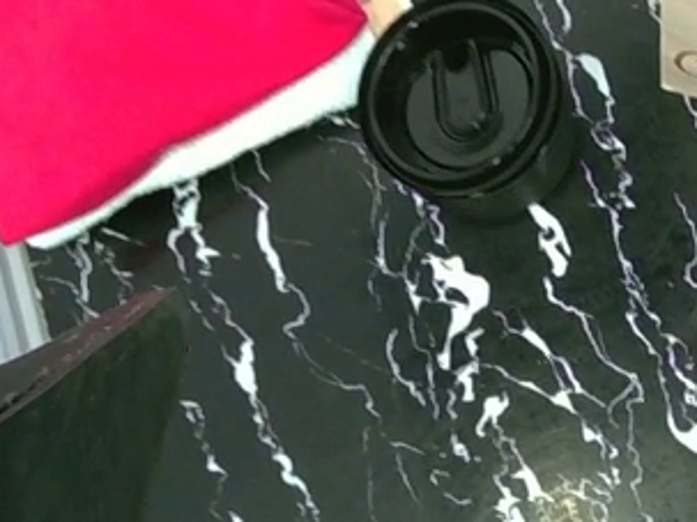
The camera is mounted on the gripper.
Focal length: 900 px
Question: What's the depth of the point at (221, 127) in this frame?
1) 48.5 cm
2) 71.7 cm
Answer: 1

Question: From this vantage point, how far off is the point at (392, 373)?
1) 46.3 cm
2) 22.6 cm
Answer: 1

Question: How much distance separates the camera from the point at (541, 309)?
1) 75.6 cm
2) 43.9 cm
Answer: 2

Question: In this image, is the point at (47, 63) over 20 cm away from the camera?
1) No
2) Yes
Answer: 2

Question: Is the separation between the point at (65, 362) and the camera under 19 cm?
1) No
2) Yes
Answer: 2

